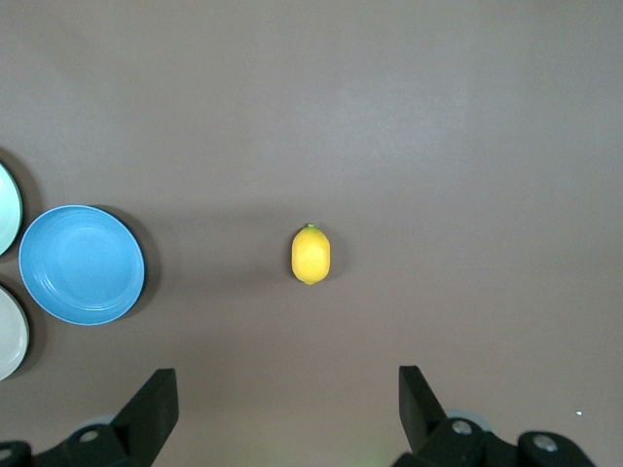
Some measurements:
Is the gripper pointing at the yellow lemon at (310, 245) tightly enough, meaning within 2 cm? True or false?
true
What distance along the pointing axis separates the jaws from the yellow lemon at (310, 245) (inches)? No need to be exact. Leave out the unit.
15
